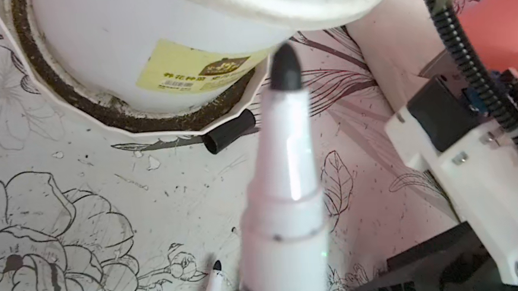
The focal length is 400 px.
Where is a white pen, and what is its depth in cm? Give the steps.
Location: (283, 219)
Endpoints: (241, 247), (327, 248)
Span in pixels = √((327 − 241)² + (248 − 247)²) = 86 px
Physical span ≈ 1.3 cm
Distance from the camera = focal length × physical span / span in pixels = 400 × 1.3 / 86 = 6.0 cm
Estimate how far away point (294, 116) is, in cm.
6.0
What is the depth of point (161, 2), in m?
0.130
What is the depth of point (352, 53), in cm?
35.0
